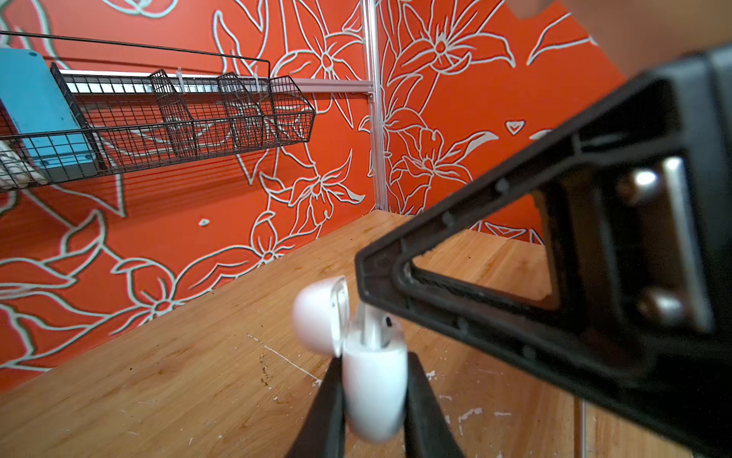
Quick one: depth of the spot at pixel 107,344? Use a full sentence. Along the camera's viewing axis, the spot at pixel 107,344 is 44 centimetres out.
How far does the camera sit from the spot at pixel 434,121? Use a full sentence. The camera's distance to the spot at pixel 434,121 comes out to 77 centimetres.
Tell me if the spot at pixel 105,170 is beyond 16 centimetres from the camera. Yep
